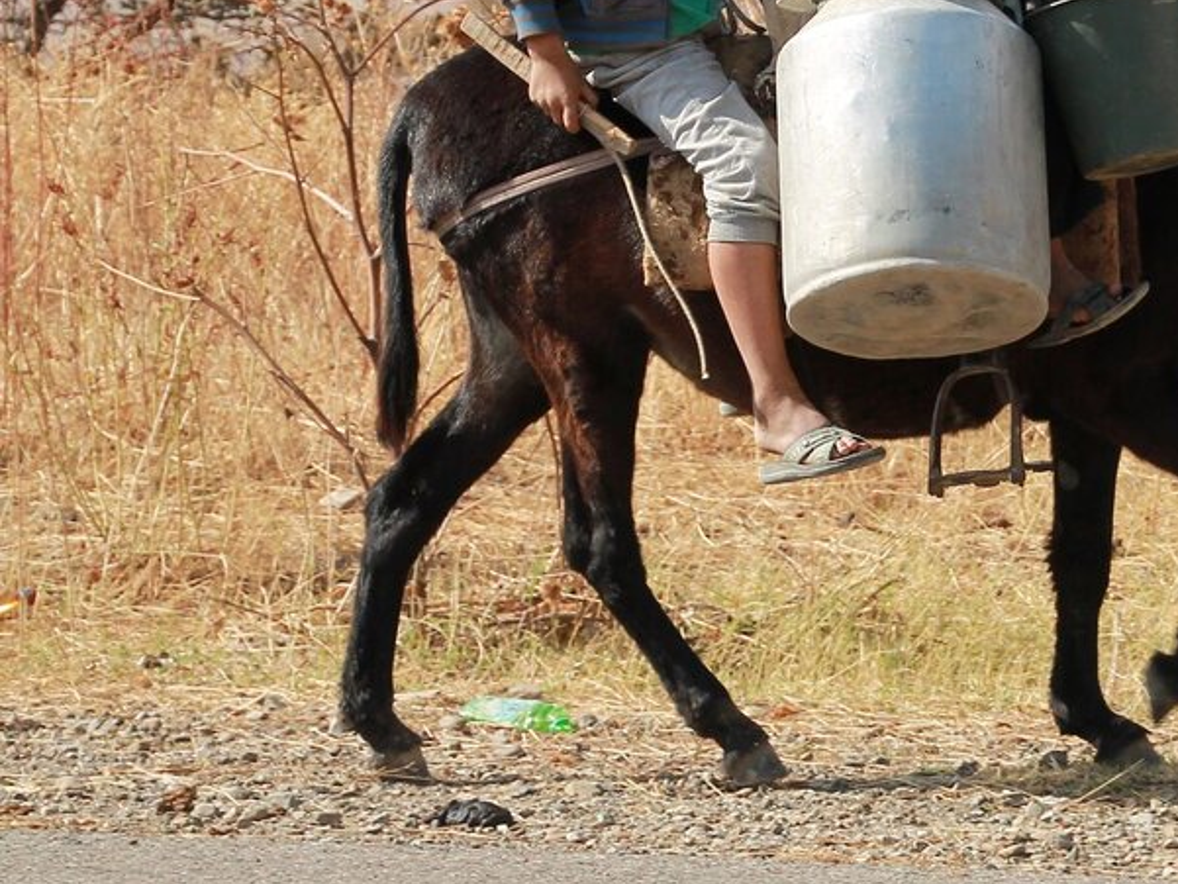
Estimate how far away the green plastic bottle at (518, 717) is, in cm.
1406.2
